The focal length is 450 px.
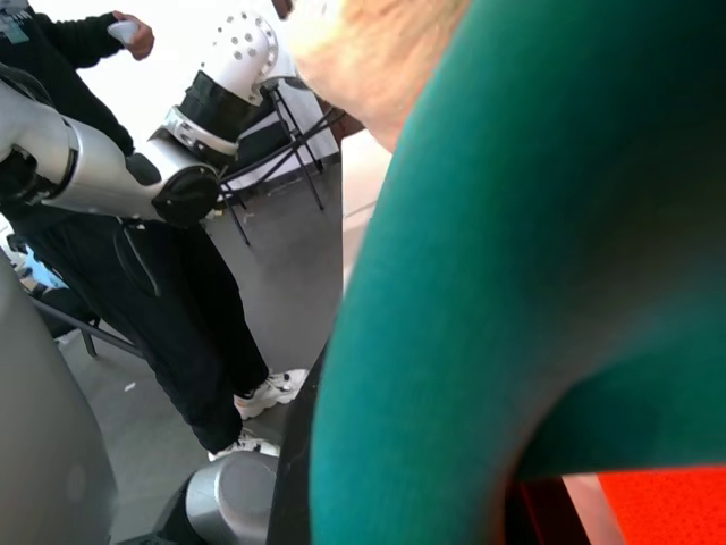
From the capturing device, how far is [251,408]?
48.49 inches

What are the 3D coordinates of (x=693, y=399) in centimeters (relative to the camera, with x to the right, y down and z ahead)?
(4.7, 1.8, 6.1)

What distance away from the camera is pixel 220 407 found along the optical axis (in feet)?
3.342

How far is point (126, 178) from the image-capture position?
349 mm

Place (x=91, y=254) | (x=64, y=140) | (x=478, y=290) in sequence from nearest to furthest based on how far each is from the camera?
(x=478, y=290) → (x=64, y=140) → (x=91, y=254)

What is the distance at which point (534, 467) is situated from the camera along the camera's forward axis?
65 mm

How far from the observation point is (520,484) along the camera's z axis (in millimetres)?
65

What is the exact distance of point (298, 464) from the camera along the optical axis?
57 mm

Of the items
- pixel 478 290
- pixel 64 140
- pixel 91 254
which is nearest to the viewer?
pixel 478 290

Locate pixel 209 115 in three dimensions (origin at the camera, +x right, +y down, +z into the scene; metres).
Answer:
(-0.122, -0.129, 0.367)

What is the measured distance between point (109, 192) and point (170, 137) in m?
0.070

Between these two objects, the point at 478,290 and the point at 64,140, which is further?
the point at 64,140

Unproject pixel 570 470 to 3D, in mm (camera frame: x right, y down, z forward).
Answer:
(31, 29, 65)

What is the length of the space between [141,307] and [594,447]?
942mm

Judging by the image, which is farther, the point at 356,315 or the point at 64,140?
the point at 64,140

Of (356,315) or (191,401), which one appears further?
(191,401)

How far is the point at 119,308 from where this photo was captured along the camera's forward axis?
2.867ft

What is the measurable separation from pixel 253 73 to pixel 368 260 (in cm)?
34.9

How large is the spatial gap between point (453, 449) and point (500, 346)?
0.047 feet

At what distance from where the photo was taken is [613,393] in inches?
2.49

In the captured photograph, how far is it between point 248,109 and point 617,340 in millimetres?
373

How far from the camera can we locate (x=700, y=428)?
0.062 meters

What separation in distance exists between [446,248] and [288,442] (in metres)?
0.034
